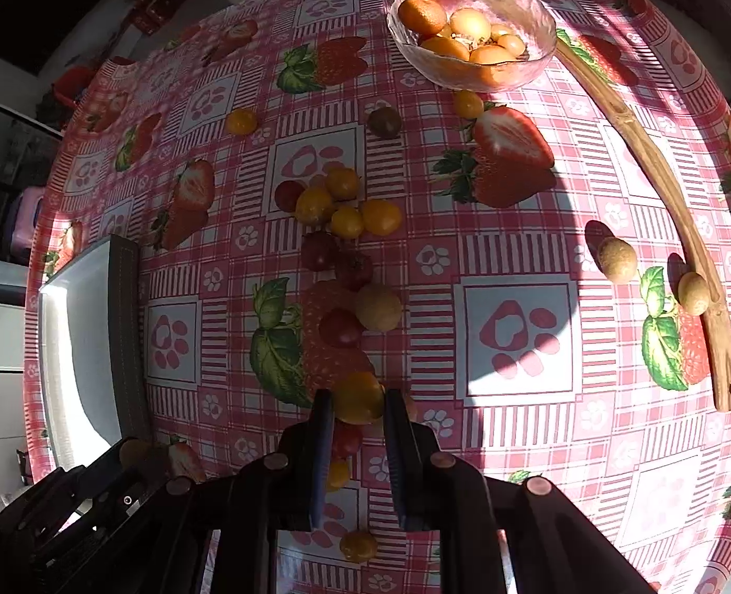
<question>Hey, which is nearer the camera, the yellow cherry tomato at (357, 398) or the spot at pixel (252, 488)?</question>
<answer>spot at pixel (252, 488)</answer>
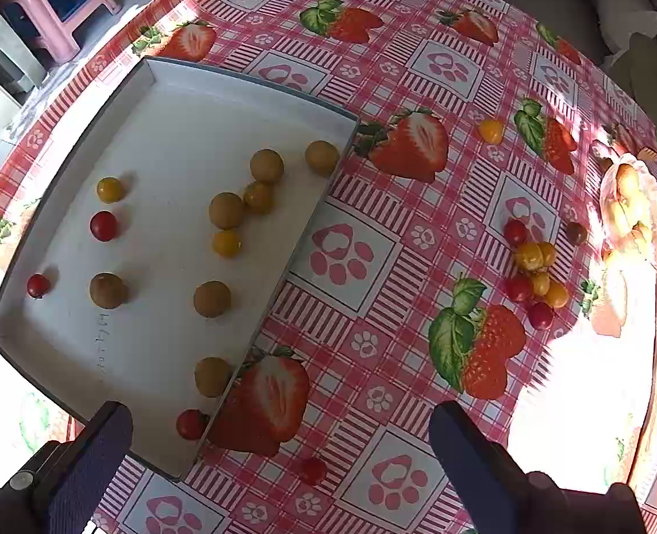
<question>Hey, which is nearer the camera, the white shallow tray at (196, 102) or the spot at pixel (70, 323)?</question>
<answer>spot at pixel (70, 323)</answer>
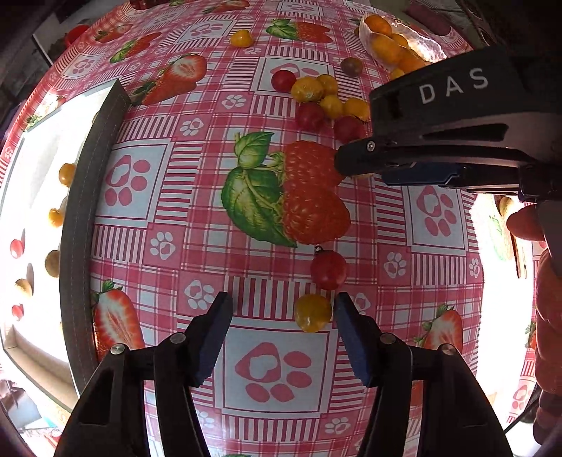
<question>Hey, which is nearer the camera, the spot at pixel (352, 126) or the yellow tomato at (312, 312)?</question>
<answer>yellow tomato at (312, 312)</answer>
